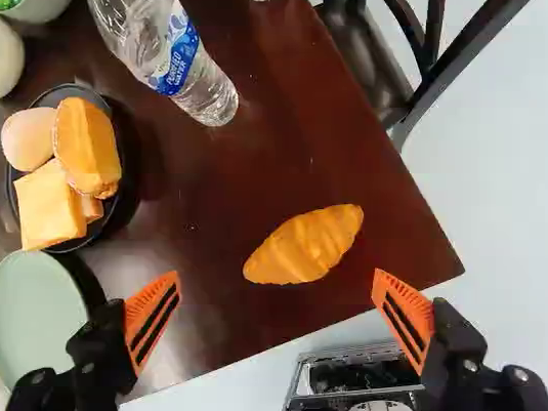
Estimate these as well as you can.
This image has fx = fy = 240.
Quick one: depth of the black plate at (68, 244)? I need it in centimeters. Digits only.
36.9
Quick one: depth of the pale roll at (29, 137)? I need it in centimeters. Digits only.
35.5
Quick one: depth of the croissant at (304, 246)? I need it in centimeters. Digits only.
24.2
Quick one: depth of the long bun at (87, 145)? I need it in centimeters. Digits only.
31.8
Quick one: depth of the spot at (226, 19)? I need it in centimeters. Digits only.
33.3
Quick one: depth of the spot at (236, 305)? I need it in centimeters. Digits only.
30.7
